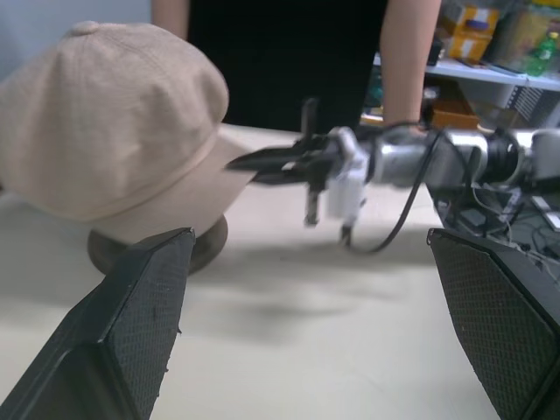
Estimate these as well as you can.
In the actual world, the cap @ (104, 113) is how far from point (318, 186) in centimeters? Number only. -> 17.5
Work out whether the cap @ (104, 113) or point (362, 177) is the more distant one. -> point (362, 177)
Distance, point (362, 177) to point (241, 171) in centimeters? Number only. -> 10.5
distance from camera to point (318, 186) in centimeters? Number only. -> 30.1
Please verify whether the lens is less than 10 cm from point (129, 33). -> no
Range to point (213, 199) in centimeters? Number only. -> 31.5
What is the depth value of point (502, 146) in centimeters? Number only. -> 35.2
